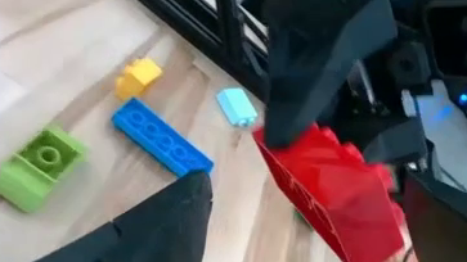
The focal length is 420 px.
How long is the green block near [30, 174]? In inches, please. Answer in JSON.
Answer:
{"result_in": 2}
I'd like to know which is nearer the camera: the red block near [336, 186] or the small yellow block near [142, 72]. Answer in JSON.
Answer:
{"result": "red block"}
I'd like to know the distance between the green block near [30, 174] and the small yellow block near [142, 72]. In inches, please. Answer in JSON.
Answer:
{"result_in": 5}
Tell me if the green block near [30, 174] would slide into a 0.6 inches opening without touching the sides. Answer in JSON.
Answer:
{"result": false}
